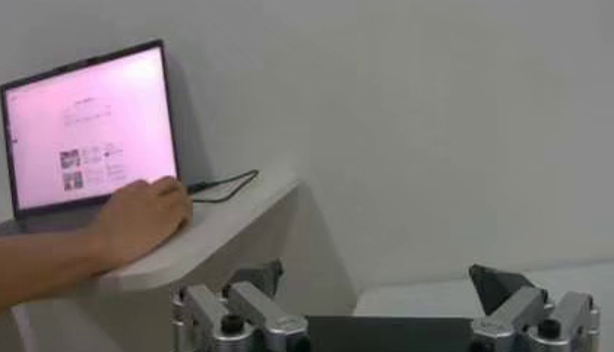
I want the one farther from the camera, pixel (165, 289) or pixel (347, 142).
Pixel (165, 289).

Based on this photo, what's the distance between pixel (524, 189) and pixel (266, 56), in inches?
17.3 inches.

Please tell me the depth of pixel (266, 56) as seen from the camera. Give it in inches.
30.2 inches.

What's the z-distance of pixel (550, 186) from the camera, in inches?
25.5 inches.

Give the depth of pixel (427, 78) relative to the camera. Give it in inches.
26.7 inches.

